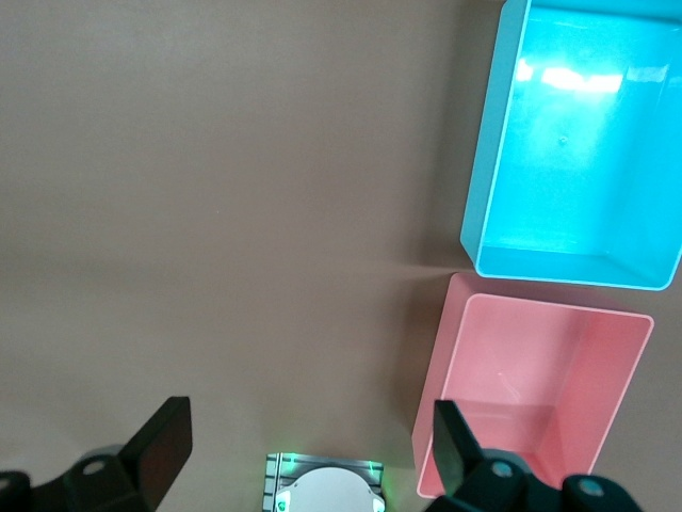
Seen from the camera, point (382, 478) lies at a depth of 0.667m.
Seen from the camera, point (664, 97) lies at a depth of 0.494m.
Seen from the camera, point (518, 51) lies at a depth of 0.400m.
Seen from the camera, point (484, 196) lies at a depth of 0.464m.
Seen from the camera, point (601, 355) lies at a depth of 0.555m.
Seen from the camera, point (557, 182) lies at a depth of 0.530m.
